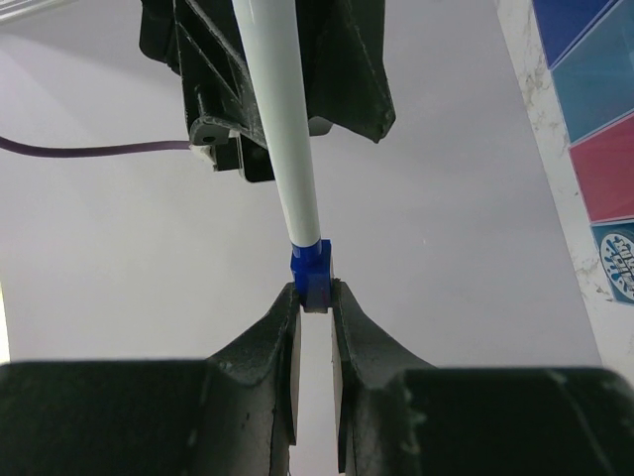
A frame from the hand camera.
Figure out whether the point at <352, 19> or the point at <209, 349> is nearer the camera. the point at <352, 19>
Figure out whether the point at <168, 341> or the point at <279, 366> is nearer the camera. the point at <279, 366>
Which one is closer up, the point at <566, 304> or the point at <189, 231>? the point at <566, 304>
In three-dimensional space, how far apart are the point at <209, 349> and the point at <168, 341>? roughly 7.0 centimeters
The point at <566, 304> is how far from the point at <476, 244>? roughly 14.8 centimeters
